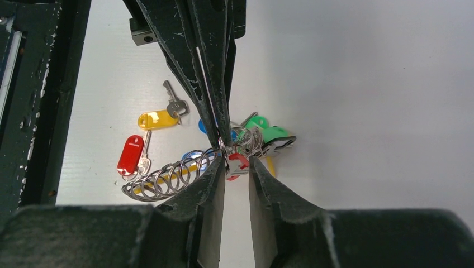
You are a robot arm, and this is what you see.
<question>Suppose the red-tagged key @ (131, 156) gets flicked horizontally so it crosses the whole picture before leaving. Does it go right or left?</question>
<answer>right</answer>
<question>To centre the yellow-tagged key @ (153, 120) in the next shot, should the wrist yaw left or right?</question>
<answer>left</answer>
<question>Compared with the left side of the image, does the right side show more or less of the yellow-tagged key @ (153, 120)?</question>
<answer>less</answer>
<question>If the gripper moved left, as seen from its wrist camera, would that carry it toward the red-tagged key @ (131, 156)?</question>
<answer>yes</answer>
